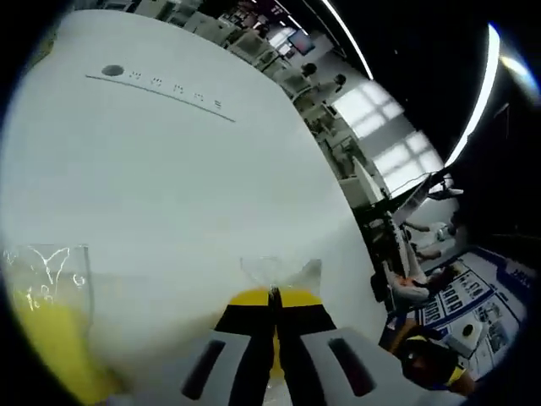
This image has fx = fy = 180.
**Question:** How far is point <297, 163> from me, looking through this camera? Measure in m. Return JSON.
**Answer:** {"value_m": 0.424}

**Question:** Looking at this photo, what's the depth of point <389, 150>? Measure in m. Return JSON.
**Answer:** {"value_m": 3.813}

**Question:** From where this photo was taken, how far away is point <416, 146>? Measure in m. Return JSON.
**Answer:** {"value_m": 3.354}

